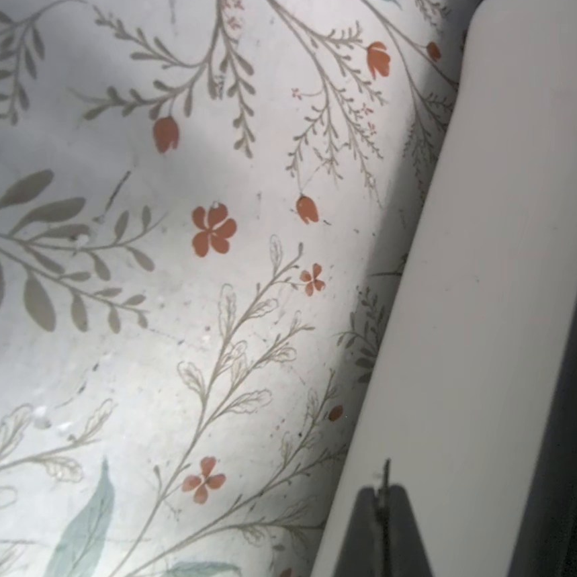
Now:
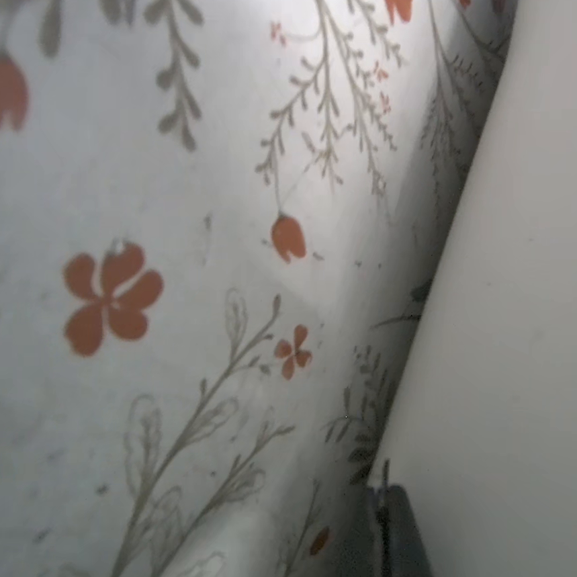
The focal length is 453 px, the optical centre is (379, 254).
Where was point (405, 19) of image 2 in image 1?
[384, 74]
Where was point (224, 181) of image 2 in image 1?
[268, 174]
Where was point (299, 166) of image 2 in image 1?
[313, 168]
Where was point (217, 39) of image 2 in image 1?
[263, 100]
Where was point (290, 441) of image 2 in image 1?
[312, 336]
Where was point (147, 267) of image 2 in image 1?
[229, 216]
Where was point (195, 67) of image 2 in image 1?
[252, 115]
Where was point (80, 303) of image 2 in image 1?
[199, 230]
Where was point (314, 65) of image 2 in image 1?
[320, 109]
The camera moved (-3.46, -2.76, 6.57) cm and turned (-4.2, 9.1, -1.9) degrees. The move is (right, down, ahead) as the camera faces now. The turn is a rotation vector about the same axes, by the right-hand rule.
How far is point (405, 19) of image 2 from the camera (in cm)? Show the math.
Same point in image 1: (384, 74)
Lens distortion: small, but non-square pixels can throw off triangulation
Depth ≈ 13.3 cm
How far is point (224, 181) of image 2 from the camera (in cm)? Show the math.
Same point in image 1: (268, 174)
Lens distortion: small
Corrected for the turn = (268, 174) rotated by (4.2, -9.1, 1.9) degrees = (189, 129)
Parallax in y = 129 - 181 = -52 px
Pixels from centre = 129 - 254 = -125 px
Depth = (focal length · move down - pixels from centre · move ahead) / parallax = (453 · (-2.76) - (-125) · 6.57) / (-52) = (-1250.28 - (-821.25)) / (-52) = -429.03 / (-52) = 8.3 cm
